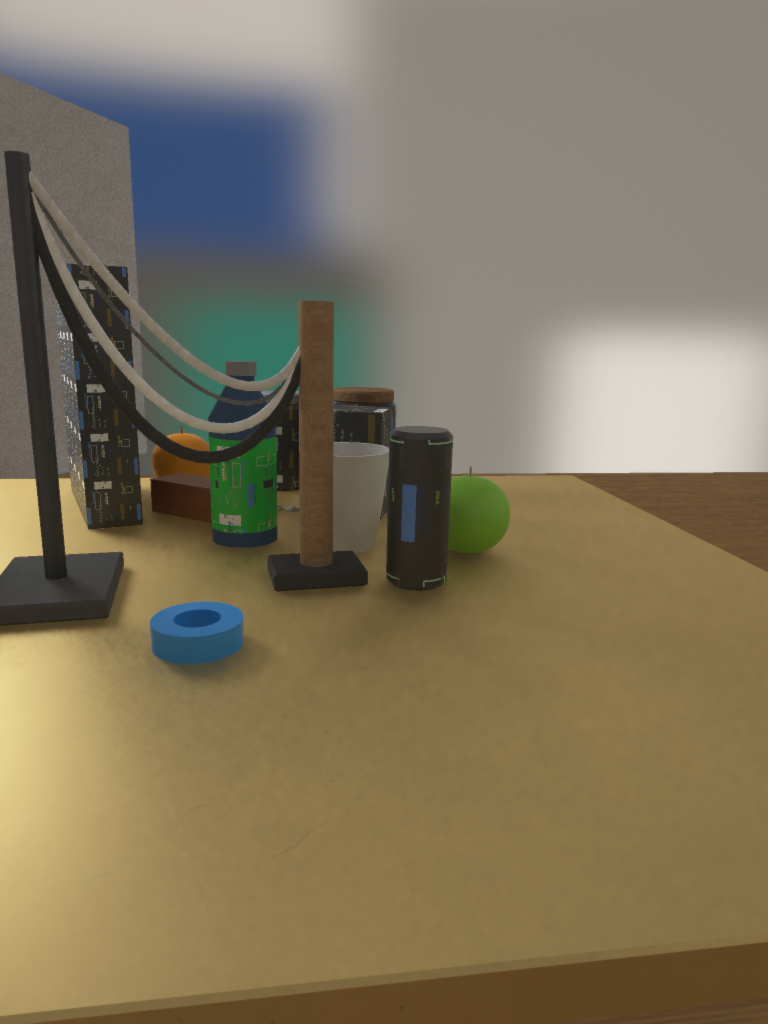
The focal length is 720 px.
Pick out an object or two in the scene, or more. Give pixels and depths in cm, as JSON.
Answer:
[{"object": "box", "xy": [97, 416], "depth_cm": 74.4}, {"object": "bottle", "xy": [243, 475], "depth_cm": 69.9}]

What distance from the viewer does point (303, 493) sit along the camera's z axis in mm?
606

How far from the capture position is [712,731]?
40.2 centimetres

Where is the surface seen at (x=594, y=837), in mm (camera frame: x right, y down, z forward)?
(92, 142, 315)

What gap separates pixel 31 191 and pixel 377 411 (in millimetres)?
403

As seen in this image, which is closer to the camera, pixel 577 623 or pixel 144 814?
pixel 144 814

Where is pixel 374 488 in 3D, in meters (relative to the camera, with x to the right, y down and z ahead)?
(-0.009, -0.023, 0.695)

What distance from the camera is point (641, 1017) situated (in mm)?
1137

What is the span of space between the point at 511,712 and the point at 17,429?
501.5 cm

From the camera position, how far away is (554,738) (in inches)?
15.40

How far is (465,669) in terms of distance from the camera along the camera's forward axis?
1.538 feet

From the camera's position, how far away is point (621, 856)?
304mm

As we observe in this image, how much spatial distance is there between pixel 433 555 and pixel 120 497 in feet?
1.219

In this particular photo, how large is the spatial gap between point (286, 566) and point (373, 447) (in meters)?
0.185

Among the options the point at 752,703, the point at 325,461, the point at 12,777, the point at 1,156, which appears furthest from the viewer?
the point at 1,156

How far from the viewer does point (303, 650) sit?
0.491 meters

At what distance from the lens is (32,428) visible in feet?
1.782
